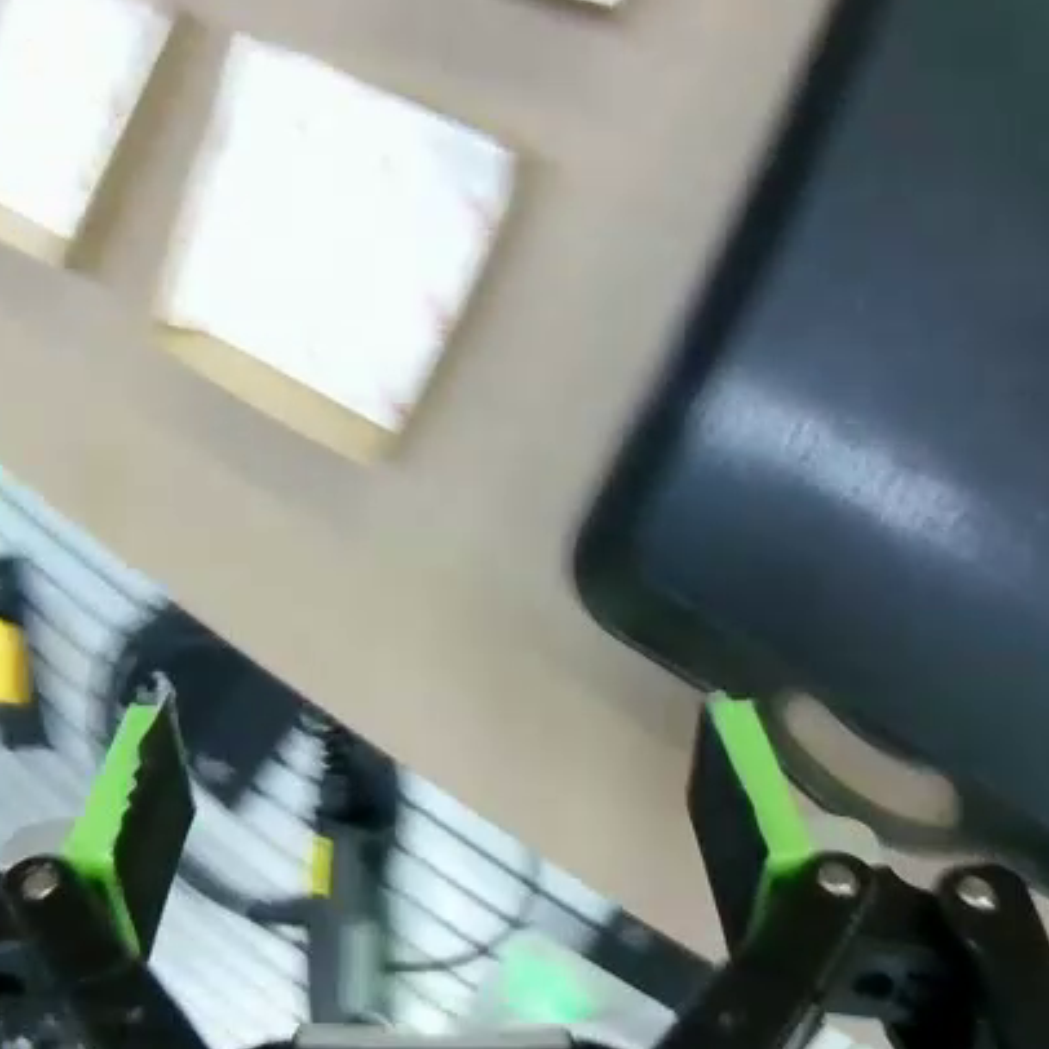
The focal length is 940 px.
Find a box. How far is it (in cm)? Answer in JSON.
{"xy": [339, 223], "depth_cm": 40.8}
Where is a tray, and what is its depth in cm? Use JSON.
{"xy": [959, 342], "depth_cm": 31.3}
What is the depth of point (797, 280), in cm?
33.4
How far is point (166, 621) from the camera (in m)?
0.604
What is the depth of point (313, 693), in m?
0.420
